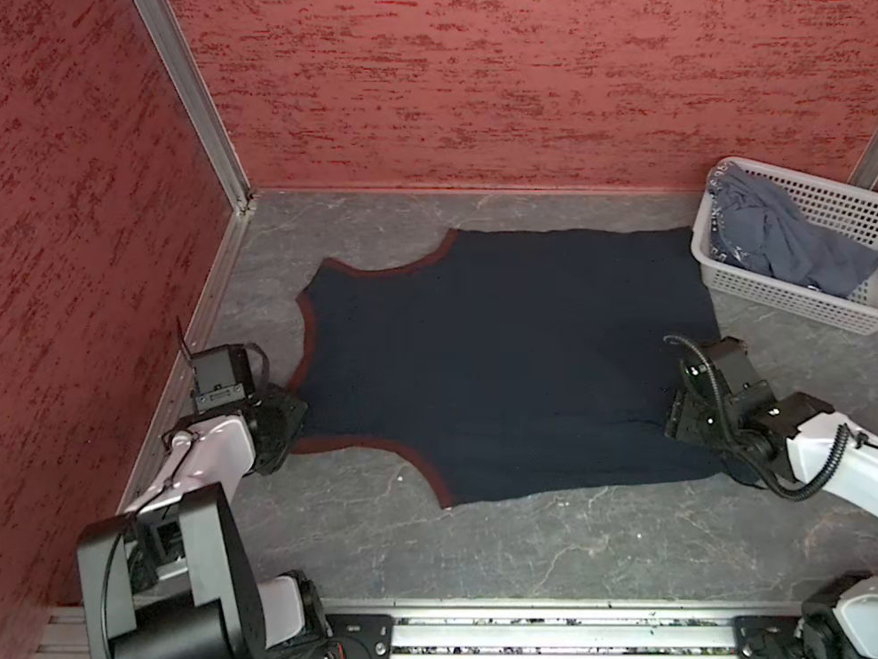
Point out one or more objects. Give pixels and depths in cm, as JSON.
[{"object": "grey blue tank top", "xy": [754, 224], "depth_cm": 103.7}, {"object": "white plastic laundry basket", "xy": [814, 247], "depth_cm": 109.3}]
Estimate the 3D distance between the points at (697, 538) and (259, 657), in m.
0.586
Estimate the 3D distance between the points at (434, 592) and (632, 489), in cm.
28.9
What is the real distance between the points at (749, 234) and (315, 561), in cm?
79.1
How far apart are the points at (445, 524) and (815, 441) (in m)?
0.485
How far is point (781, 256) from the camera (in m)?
1.045
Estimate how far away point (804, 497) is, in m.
0.552
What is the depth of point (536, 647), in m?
0.768
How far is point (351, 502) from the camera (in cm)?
86.6
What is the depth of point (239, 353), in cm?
75.0
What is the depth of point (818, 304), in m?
1.003
